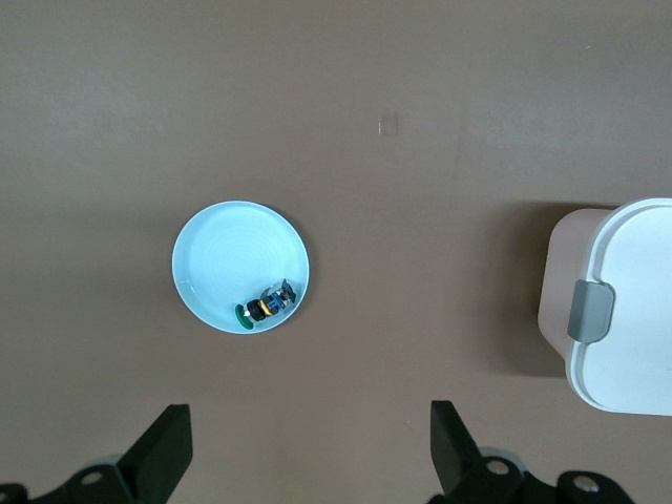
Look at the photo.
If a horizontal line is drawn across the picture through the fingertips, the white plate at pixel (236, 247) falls above it.
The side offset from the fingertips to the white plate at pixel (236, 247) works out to 130 millimeters left.
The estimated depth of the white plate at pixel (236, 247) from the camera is 556 millimeters.
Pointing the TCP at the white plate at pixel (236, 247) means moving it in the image up.
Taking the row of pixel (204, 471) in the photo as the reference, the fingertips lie above it.
